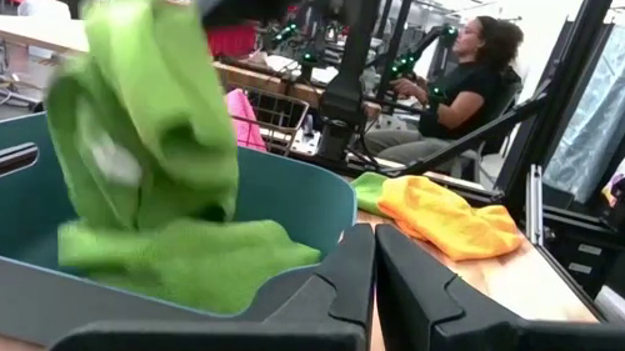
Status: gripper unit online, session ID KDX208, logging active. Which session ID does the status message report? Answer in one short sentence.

The session ID is KDX208.

Say how far pixel (x=284, y=194) is from the towel @ (x=144, y=110). Measure in centimeters. Round it. Just the number.

19

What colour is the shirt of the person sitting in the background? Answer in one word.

Black

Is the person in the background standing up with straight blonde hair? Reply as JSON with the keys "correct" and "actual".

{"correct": false, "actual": "The person is seated and has dark, curly hair."}

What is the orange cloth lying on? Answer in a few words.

On the wooden tabletop

